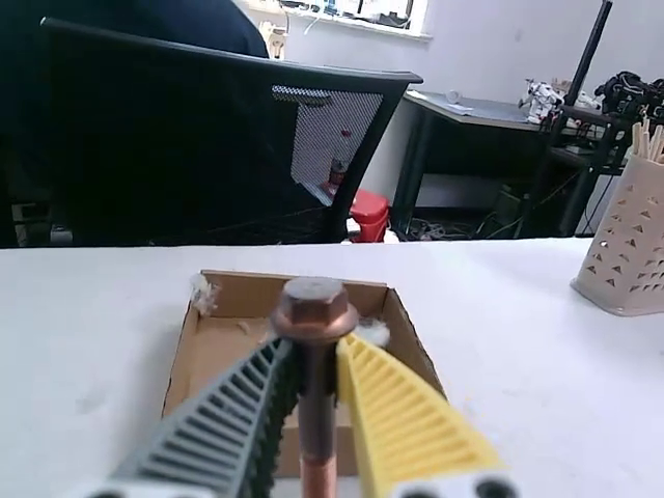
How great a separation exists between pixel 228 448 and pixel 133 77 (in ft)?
1.654

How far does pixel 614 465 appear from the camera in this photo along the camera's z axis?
0.984 feet

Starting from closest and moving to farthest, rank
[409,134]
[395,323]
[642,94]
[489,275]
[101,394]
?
[101,394], [395,323], [489,275], [642,94], [409,134]

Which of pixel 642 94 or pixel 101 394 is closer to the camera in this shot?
pixel 101 394

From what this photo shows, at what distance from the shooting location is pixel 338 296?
0.117 m

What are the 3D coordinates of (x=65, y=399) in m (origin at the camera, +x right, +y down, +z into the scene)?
(-0.153, 0.086, 0.270)

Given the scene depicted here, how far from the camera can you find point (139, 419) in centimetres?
26.8

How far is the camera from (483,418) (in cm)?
31.8

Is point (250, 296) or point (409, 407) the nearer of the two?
point (409, 407)

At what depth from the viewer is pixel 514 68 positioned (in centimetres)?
209.0

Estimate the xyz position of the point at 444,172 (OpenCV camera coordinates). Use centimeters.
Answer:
(48.5, -33.3, 203.1)

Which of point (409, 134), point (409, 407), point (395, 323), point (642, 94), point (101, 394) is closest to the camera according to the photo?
point (409, 407)

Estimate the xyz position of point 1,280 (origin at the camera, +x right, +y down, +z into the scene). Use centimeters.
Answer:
(-24.9, 2.3, 35.2)

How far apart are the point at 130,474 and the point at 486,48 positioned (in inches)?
88.70

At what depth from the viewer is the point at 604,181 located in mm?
1665

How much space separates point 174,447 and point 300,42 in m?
1.942

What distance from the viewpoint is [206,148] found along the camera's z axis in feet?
1.872

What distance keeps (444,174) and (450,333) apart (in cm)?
175.0

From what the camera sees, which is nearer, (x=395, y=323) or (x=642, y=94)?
(x=395, y=323)

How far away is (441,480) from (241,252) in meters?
0.390

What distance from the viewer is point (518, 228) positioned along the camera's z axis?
1.937 meters

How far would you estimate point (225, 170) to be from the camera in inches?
23.55

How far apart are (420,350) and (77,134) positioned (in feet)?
1.449
